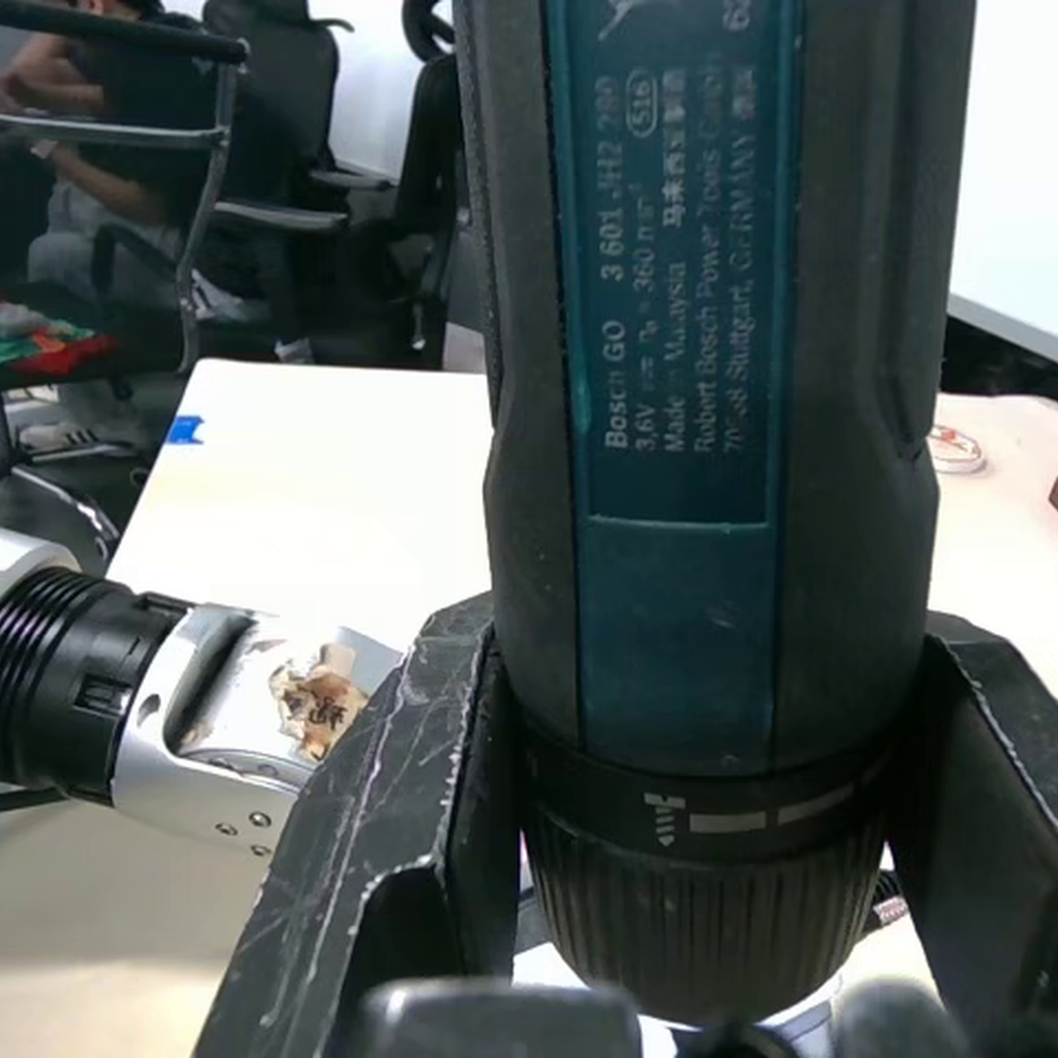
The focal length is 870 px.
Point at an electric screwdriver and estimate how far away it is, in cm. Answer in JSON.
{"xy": [713, 188], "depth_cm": 5.5}
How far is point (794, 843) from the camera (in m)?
0.072
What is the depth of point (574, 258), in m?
0.058
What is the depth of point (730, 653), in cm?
6.4
